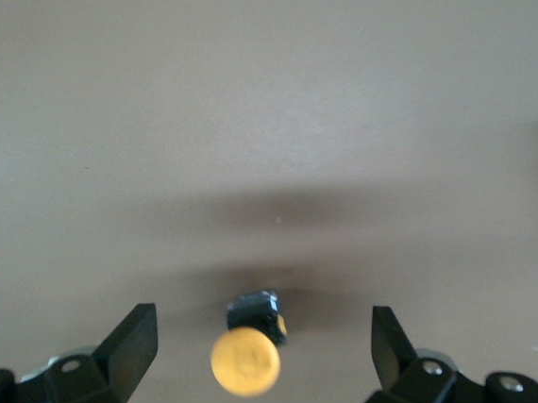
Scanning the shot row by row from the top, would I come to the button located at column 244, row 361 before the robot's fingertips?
Nope.
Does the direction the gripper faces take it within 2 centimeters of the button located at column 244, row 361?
nope
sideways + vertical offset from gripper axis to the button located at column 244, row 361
The sideways and vertical offset from the gripper's axis to the button located at column 244, row 361 is 0.016 meters to the left and 0.046 meters down.
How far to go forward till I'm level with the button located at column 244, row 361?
Moving straight along its axis, the tool tip reaches the level of the button located at column 244, row 361 after 0.037 meters.
